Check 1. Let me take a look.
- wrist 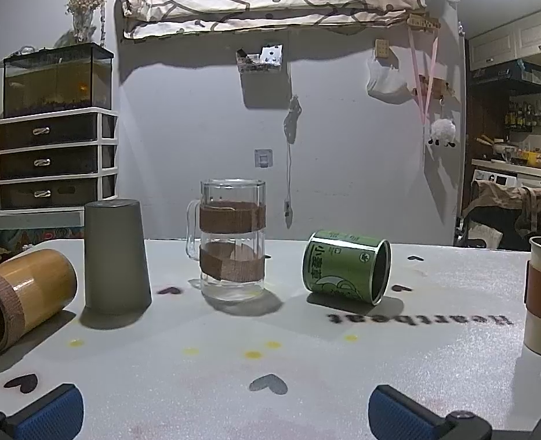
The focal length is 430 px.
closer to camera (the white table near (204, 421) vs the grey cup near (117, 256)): the white table
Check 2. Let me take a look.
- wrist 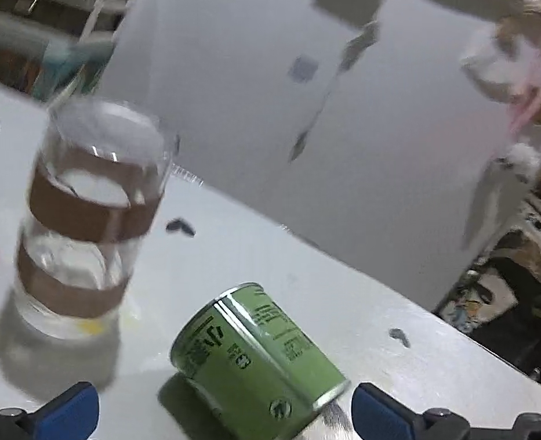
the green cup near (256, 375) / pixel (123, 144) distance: 0.4 feet
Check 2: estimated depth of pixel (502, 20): 2.8 feet
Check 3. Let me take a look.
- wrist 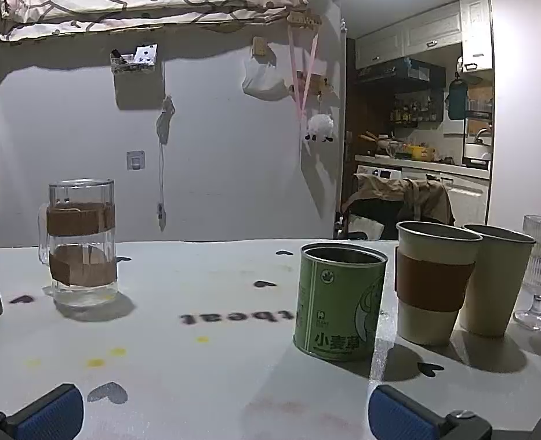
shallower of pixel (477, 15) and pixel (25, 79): pixel (25, 79)
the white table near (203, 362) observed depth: 1.1 feet
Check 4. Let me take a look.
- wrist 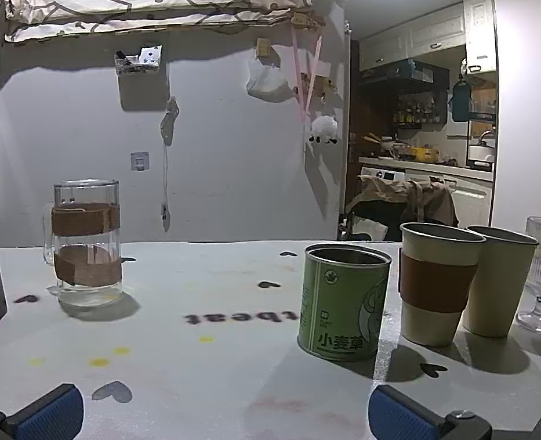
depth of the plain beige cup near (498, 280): 1.3 feet
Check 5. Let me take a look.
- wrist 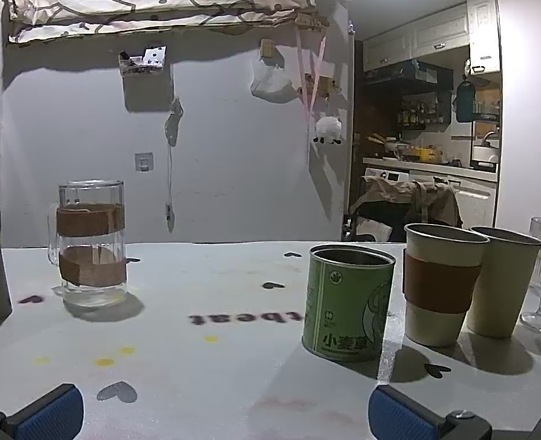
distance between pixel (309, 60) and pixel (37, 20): 2.8 feet
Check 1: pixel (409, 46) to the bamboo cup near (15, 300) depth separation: 3.1 feet
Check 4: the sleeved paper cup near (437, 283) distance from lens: 1.2 feet
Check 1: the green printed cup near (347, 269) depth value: 1.5 feet
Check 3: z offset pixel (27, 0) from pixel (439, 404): 2.5 feet
